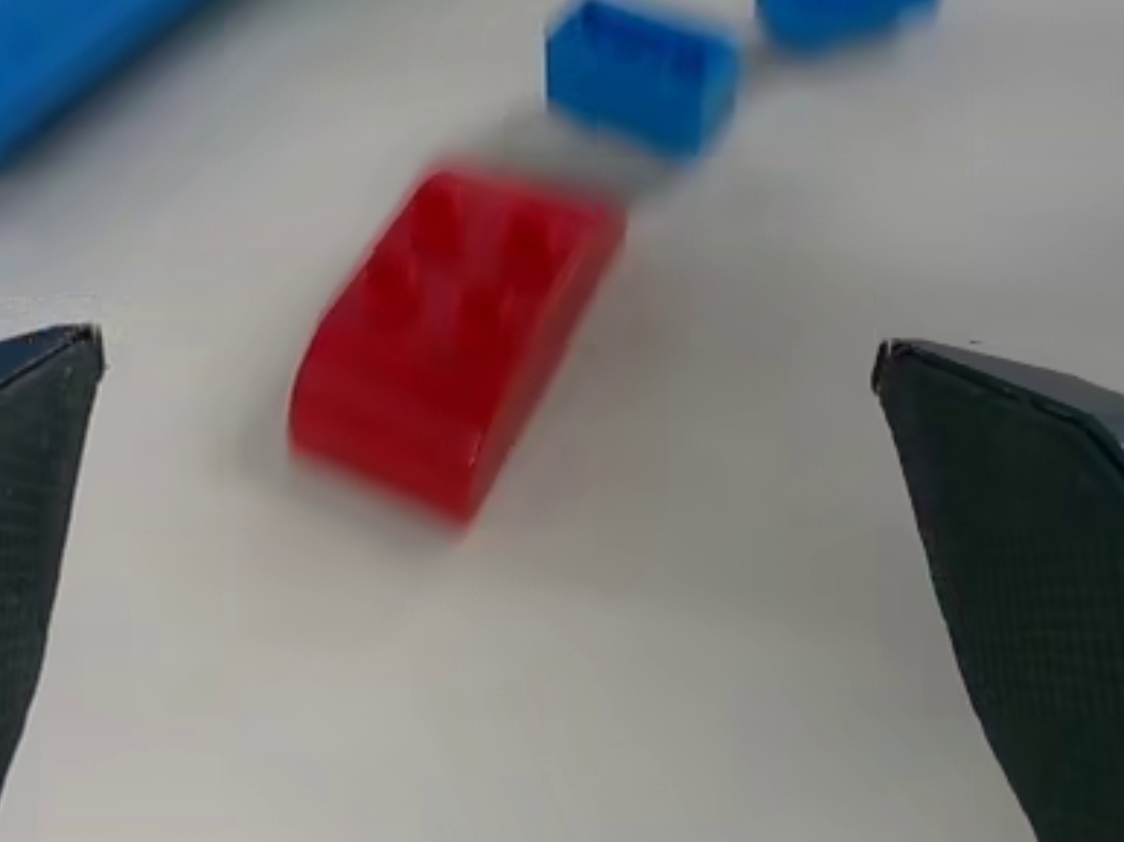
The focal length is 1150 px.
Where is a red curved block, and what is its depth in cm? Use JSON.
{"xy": [432, 356], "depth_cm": 17.5}
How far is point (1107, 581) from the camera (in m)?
0.070
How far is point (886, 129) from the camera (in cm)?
21.1
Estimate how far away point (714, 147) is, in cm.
21.5
